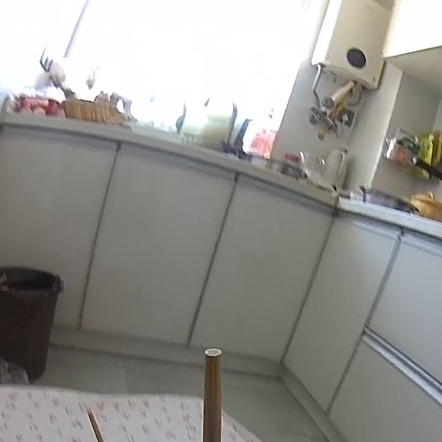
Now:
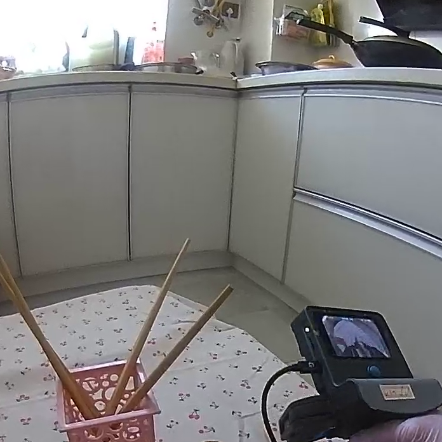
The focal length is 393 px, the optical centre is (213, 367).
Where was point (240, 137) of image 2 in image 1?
[325, 257]
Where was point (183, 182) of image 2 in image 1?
[259, 286]
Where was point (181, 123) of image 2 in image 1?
[274, 228]
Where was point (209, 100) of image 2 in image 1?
[307, 212]
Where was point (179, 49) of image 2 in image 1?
[288, 143]
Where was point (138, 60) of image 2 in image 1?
[247, 144]
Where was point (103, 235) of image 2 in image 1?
[169, 315]
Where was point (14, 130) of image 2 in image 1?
[115, 183]
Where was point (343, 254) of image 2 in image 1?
[394, 409]
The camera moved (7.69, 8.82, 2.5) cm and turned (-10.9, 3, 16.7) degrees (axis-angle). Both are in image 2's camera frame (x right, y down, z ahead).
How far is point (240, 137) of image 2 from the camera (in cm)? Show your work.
In image 1: (325, 257)
Lens distortion: too large to triangulate
Estimated depth ~ 125.1 cm
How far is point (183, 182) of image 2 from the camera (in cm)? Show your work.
In image 1: (259, 286)
Lens distortion: too large to triangulate
Estimated depth ~ 130.4 cm
